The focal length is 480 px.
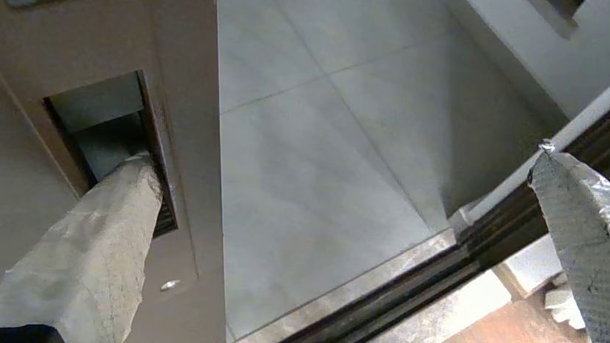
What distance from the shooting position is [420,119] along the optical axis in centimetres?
154.1

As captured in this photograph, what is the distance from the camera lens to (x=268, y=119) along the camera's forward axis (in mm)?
1447

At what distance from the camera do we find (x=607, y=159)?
0.84m

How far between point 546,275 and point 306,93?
0.85 m

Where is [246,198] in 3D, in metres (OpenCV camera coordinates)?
(-0.161, 0.076, 1.313)

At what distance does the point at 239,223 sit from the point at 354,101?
1.830ft

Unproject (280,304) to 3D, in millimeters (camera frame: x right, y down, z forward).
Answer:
(-63, 336, 1195)

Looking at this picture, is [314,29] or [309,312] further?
[314,29]

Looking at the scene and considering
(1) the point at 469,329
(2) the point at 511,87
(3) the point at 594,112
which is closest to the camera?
(3) the point at 594,112

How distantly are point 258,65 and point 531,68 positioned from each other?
34.53 inches

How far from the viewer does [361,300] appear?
1.19 meters

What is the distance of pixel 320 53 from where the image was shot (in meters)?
1.60

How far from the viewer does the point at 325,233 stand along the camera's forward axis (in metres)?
1.30

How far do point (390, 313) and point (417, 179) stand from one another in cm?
44.1

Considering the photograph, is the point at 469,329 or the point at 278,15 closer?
the point at 469,329

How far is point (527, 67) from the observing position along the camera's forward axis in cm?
156.6

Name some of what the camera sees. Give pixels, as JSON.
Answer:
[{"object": "recessed handle", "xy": [111, 141]}]

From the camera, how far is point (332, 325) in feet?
3.77
